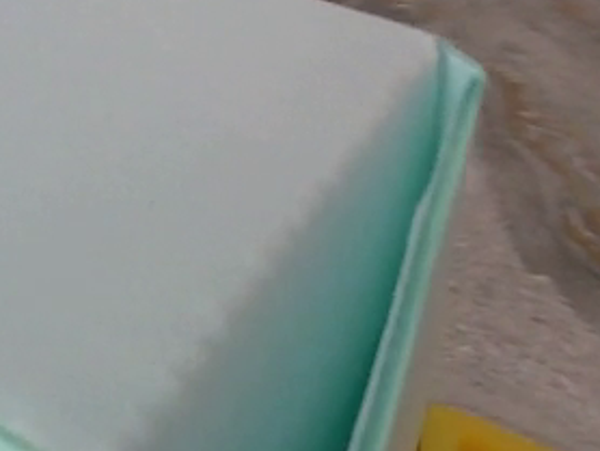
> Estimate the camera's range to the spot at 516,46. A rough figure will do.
Roughly 285 mm.
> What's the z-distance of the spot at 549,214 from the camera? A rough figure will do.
Roughly 269 mm.
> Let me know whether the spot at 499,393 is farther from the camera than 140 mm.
Yes.
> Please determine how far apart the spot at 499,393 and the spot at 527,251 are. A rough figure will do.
Roughly 45 mm.
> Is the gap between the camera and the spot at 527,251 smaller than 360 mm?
Yes.
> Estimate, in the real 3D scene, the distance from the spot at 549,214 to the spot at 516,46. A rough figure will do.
Roughly 61 mm.
